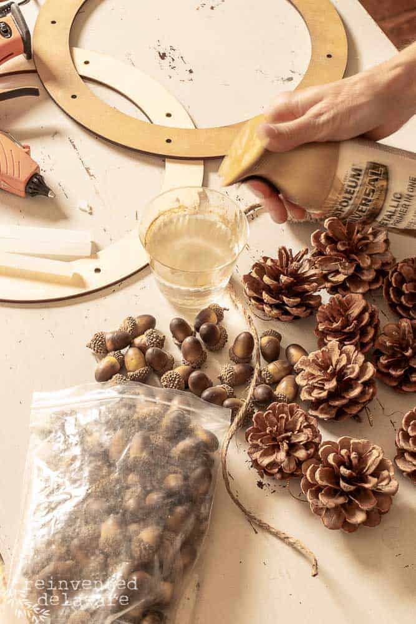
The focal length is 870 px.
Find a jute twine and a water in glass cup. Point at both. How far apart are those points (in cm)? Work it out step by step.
Jute twine: pixel (233, 432), depth ~ 57.8 cm
Water in glass cup: pixel (193, 243), depth ~ 64.5 cm
Difference in the image plane ~ 13.3 cm
Depth difference = 64.5 - 57.8 = 6.7 cm
Straight-line distance = sqrt(difference in the image plane**2 + depth difference**2) = sqrt(13.3**2 + 6.7**2) = 14.9 cm
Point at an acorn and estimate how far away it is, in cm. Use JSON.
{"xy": [108, 341], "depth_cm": 62.1}
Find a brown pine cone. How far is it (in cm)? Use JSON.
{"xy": [349, 483], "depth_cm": 54.2}
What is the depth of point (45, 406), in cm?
59.0
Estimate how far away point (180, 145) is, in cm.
73.8
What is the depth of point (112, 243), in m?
0.689
